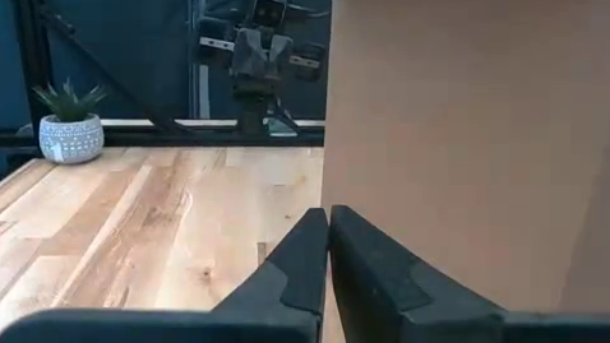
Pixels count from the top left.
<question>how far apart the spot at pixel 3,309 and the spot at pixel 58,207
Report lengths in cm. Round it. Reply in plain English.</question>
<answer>About 20 centimetres apart.</answer>
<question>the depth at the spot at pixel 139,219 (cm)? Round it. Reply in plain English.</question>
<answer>Somewhere near 48 centimetres.</answer>
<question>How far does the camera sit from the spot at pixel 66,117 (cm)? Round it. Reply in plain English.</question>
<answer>Approximately 63 centimetres.</answer>
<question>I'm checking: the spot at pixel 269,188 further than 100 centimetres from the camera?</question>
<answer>Nope.</answer>
